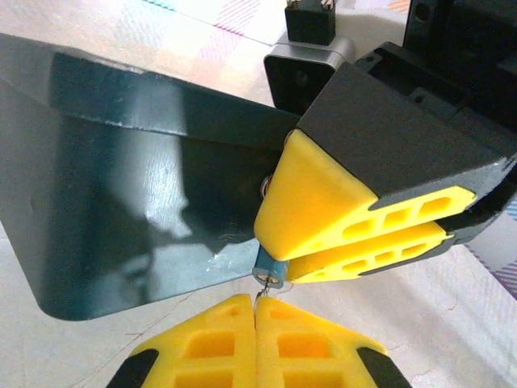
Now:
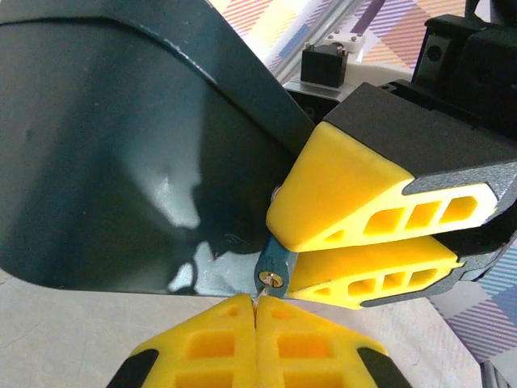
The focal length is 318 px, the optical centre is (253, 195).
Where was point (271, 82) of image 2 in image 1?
moved
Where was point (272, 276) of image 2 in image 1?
moved
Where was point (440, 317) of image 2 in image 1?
[484, 268]
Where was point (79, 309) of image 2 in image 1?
hidden
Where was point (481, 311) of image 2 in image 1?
out of view
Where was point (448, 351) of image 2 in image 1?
[492, 300]
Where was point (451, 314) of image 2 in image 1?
[498, 266]
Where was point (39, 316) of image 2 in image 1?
hidden
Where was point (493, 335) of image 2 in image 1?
out of view
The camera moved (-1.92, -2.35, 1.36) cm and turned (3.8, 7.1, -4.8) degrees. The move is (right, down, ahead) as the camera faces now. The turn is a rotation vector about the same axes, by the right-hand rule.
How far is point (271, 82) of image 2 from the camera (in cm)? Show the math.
Match in image 1: it moved, so can't triangulate
Depth ~ 8.6 cm
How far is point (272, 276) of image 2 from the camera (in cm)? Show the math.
Match in image 1: it moved, so can't triangulate
Depth ~ 9.7 cm
